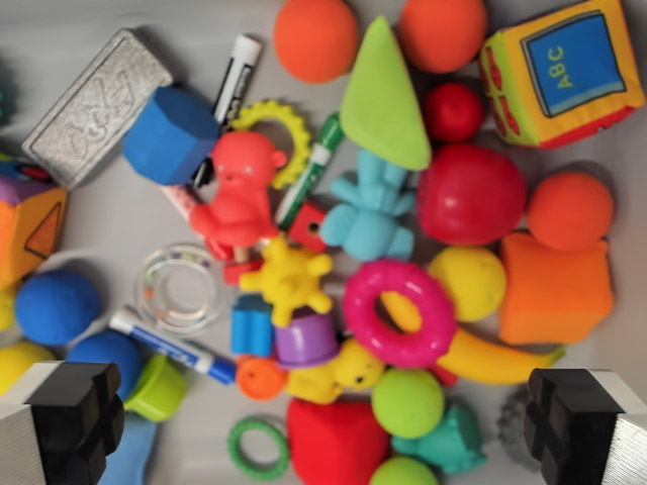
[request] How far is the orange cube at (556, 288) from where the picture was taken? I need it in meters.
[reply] approx. 0.405 m
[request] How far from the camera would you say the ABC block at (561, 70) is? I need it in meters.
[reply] approx. 0.329 m
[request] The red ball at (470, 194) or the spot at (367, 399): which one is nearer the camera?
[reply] the red ball at (470, 194)
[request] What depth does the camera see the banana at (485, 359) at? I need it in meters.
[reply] approx. 0.438 m
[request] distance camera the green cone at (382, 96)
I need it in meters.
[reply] approx. 0.327 m
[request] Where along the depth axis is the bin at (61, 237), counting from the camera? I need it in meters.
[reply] approx. 0.445 m
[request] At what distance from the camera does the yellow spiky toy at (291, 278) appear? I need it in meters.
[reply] approx. 0.398 m
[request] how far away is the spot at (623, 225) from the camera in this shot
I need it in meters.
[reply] approx. 0.407 m
